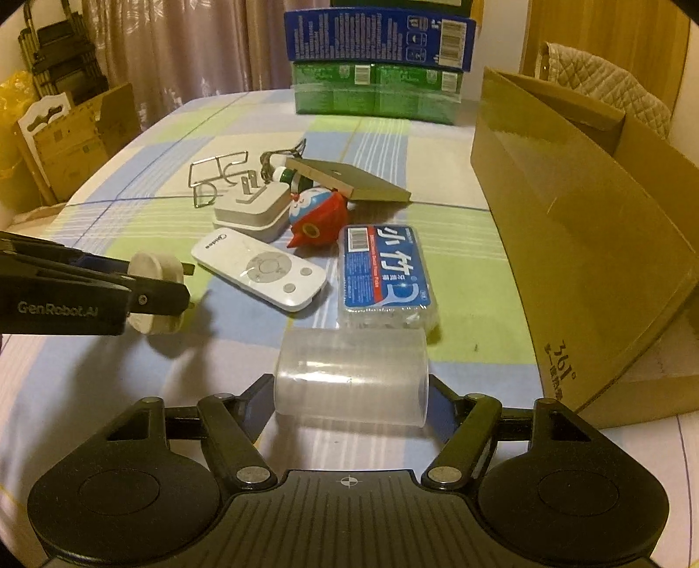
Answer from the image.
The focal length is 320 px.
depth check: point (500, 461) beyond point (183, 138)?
No.
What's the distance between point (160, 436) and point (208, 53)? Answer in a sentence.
The distance is about 1.722 m.
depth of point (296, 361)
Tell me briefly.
About 0.134 m.
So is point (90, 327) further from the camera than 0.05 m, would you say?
Yes.
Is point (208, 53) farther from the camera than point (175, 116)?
Yes.
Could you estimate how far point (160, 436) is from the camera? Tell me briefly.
0.065 m, roughly.
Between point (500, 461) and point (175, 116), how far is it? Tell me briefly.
Around 0.769 m, point to point.
